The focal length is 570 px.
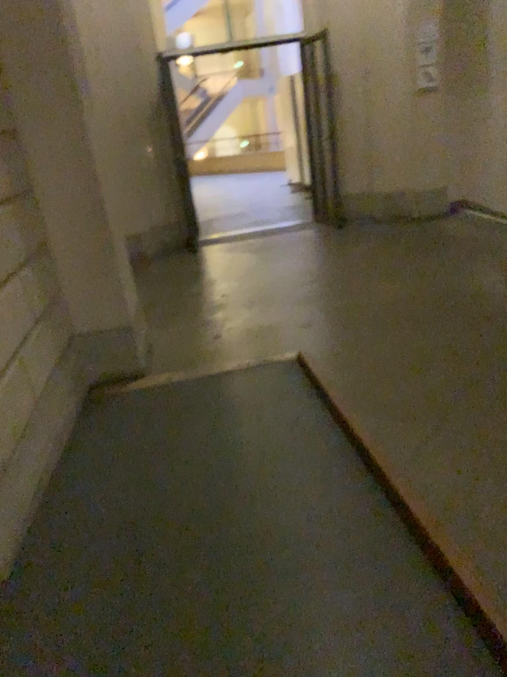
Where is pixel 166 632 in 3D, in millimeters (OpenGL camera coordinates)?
(-213, -745, -1407)

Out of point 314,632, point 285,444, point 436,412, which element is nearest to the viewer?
point 314,632

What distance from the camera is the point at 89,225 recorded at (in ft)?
10.2

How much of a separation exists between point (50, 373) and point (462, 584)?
2008mm

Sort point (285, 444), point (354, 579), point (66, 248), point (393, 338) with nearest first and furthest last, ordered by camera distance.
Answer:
point (354, 579)
point (285, 444)
point (66, 248)
point (393, 338)

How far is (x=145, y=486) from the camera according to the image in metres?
2.13

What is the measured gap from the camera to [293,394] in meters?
2.80

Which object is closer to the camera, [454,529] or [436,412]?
[454,529]

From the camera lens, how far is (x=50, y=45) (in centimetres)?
282

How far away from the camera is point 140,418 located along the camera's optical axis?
9.16 ft

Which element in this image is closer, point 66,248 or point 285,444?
point 285,444

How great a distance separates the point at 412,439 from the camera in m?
2.41

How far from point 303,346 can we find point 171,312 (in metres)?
1.39

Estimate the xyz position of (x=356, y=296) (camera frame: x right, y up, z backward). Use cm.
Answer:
(79, 26, -427)

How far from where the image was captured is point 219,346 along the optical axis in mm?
3705

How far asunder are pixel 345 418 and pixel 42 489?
4.10 feet

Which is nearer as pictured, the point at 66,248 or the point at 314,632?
the point at 314,632

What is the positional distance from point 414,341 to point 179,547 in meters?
2.10

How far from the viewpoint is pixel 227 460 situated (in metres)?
2.25

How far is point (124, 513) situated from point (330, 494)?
0.72m

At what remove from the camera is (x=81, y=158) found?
2.99 meters

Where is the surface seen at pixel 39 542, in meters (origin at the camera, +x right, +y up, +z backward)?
(-0.70, -0.70, -1.88)

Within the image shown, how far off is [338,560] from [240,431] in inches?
38.5
